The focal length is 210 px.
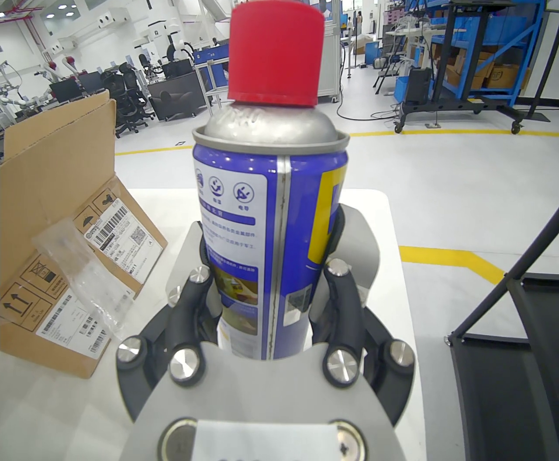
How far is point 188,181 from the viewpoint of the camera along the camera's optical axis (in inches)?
79.55

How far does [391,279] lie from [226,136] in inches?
11.68

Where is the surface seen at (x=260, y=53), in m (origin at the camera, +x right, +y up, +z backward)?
(-0.004, 0.054, -0.065)

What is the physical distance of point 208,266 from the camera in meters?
0.09

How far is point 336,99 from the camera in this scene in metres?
2.92

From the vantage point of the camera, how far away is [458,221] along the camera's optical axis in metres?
1.07

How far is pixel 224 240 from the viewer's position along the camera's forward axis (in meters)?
0.08

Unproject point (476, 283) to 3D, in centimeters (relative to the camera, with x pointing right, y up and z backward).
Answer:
(86.9, -26.4, -80.7)

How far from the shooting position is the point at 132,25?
4.42 metres

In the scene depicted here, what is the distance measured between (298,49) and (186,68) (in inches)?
184.57

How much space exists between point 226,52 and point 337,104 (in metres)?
1.67

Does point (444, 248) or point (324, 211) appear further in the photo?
point (444, 248)

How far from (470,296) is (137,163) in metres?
3.29

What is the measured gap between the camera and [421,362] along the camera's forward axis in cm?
66.5

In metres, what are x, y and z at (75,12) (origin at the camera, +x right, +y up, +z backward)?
(-4.572, 4.916, -4.172)

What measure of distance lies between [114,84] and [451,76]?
5.07m

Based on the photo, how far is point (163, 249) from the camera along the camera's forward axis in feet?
1.32

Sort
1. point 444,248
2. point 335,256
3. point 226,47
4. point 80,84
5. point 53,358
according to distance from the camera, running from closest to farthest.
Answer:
1. point 335,256
2. point 53,358
3. point 444,248
4. point 226,47
5. point 80,84

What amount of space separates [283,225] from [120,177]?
2.98 meters

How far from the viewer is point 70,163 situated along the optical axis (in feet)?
0.67

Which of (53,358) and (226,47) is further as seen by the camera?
(226,47)

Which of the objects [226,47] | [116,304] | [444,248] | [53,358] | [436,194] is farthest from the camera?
[226,47]

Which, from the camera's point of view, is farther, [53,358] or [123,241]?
[123,241]
